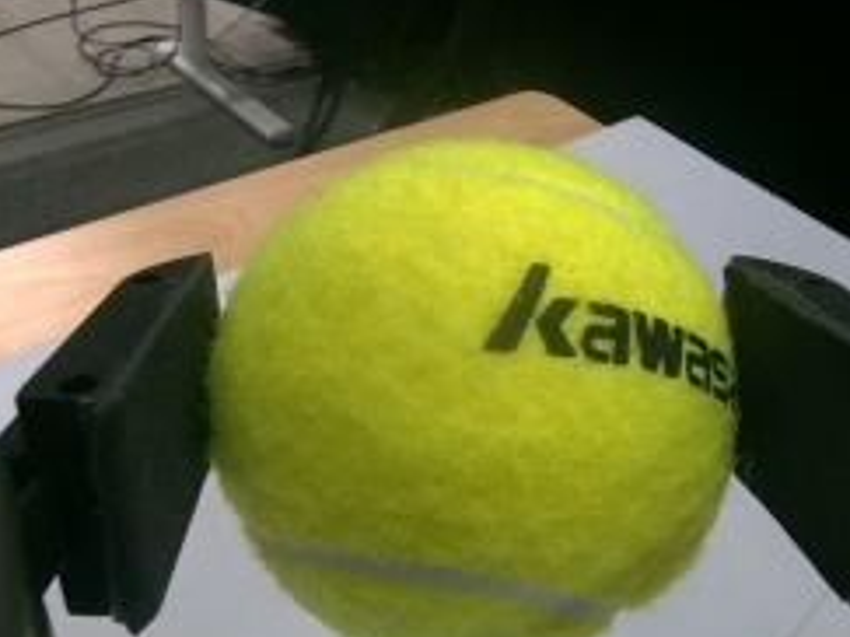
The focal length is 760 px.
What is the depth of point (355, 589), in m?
0.073
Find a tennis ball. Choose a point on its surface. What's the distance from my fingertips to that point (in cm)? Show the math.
Where the fingertips would meet: at (452, 341), depth: about 10.8 cm
Tennis ball: at (473, 407), depth: about 6.4 cm
Forward = object depth - fingertip depth = 6.4 - 10.8 = -4.4 cm
Right of the fingertips: about 0.0 cm
Down from the fingertips: about 0.7 cm
Total distance = sqrt(forward^2 + right^2 + down^2) = sqrt((-4.4)^2 + 0.0^2 + 0.7^2) = 4.5 cm
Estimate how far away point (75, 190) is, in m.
1.570
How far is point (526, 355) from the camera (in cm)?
6.4
